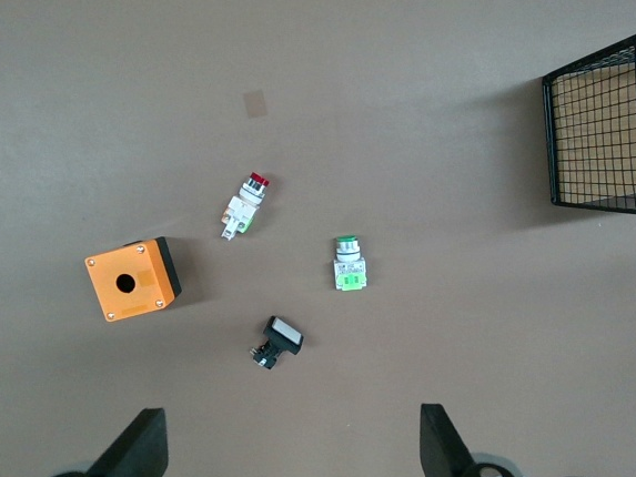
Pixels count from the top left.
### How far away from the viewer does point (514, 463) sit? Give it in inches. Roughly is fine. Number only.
23

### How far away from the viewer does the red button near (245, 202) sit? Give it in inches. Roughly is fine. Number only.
20

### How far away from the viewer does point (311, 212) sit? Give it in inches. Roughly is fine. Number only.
21

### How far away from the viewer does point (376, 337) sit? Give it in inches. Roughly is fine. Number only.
22

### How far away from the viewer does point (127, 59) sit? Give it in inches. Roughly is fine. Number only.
20

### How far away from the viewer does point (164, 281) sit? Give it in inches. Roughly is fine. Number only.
20

